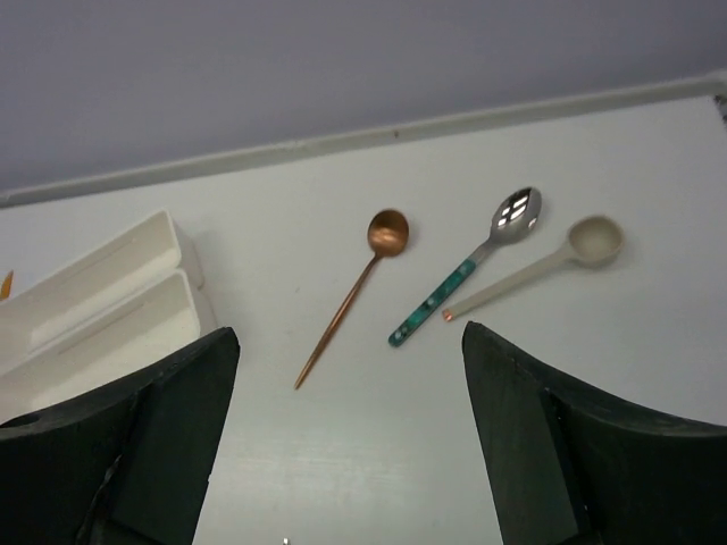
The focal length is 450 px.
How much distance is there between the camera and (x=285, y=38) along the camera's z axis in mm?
472

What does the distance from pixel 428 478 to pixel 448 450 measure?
0.093ft

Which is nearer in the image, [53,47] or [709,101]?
[709,101]

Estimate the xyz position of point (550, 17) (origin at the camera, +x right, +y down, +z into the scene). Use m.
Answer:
(0.180, -0.252, 0.433)

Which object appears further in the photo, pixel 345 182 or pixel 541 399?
pixel 345 182

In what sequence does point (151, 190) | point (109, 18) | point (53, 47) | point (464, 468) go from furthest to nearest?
point (151, 190), point (53, 47), point (109, 18), point (464, 468)

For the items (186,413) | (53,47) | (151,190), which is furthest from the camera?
(151,190)

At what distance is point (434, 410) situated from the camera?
1.304 feet

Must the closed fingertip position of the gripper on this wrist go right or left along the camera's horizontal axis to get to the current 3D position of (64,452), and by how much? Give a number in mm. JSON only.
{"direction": "left", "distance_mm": 38}

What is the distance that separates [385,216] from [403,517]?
0.29 m

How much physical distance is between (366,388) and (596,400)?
354mm

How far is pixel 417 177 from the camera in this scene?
1.716 feet

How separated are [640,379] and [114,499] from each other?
39.7 centimetres

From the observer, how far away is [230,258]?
54.4 cm

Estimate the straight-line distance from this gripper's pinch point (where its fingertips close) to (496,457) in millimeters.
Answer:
59

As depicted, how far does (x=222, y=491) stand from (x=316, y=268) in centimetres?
24.0

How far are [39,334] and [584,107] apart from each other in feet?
2.38

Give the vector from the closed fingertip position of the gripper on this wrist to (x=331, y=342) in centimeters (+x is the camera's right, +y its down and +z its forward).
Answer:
(-3.0, 4.8, 30.7)

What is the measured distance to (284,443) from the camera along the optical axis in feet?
1.38

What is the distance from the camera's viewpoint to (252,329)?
0.49 m

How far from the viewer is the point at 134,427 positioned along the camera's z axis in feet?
0.27

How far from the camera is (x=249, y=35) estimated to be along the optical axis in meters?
0.47

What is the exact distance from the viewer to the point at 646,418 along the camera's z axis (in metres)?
0.07

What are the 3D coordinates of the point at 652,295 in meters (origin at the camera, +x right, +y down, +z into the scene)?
(0.254, 0.018, 0.393)

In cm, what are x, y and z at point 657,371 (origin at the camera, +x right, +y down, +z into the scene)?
(23.9, 7.9, 36.4)

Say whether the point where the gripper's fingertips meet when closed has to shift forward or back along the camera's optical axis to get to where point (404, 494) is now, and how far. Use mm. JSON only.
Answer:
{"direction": "forward", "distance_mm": 224}

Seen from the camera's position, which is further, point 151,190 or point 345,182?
point 151,190
